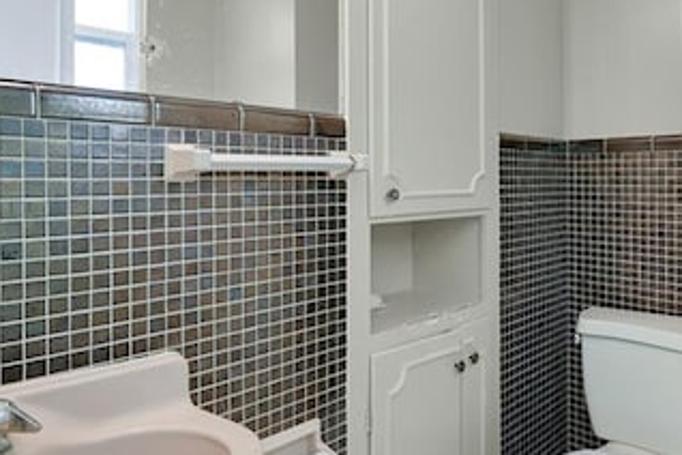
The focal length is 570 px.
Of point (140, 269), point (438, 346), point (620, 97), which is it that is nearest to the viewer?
point (140, 269)

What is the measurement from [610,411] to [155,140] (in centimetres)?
151

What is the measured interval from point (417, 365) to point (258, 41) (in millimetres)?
884

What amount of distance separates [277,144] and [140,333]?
1.46 ft

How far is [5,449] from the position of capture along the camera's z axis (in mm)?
779

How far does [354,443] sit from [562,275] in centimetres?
108

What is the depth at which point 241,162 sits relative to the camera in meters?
1.07

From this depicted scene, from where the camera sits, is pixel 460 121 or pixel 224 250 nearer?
pixel 224 250

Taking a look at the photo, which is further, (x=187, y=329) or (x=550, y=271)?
(x=550, y=271)

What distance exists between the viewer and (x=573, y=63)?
200cm

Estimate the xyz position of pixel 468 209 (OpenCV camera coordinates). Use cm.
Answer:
(38, -6, 161)

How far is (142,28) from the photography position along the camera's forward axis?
1071 millimetres

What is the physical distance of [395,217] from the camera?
1438 mm

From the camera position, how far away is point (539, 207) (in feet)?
6.30

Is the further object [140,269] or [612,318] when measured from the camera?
[612,318]

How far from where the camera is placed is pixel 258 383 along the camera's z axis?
1.24m

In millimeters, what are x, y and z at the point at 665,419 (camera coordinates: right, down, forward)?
(951, 557, 1594)

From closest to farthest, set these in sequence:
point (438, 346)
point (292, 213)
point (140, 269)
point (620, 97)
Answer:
point (140, 269), point (292, 213), point (438, 346), point (620, 97)

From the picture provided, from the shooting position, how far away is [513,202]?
1.80 metres

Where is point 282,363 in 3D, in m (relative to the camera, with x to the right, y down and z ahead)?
(-0.11, 0.28, 1.27)

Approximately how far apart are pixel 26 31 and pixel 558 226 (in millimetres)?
1704

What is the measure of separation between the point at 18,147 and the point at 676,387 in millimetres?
1690

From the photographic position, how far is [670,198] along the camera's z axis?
179 centimetres
